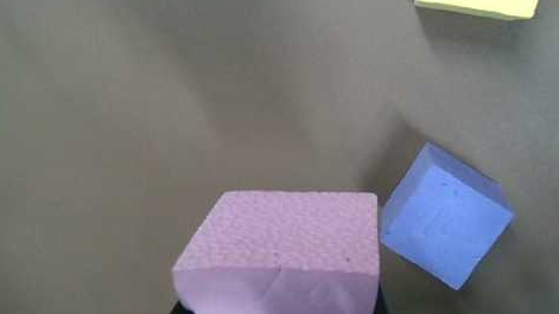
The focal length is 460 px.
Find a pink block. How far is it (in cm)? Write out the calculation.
Pixel: (278, 270)
Edges: (188, 308), (373, 308)
Size in pixels = 373 - 188 = 185 px
True size ~ 5.4 cm
Depth = focal length * true size / size in pixels = 460 * 5.4 / 185 = 13.4 cm
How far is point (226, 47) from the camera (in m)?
0.343
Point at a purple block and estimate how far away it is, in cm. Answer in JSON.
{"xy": [446, 213], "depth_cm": 28.0}
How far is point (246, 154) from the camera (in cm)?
36.0
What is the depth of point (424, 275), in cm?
35.5
